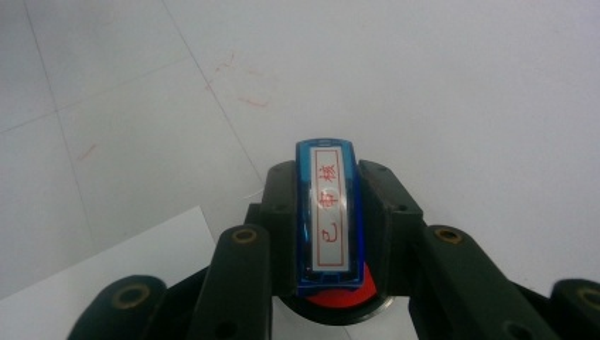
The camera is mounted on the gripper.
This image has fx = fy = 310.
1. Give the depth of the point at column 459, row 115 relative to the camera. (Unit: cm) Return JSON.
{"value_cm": 18.9}
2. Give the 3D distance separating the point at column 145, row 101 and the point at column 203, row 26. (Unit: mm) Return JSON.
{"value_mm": 72}
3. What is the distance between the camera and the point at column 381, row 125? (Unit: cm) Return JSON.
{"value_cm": 18.6}
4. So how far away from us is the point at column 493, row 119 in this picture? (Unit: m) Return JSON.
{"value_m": 0.187}
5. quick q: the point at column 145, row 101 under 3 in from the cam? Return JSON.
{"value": false}
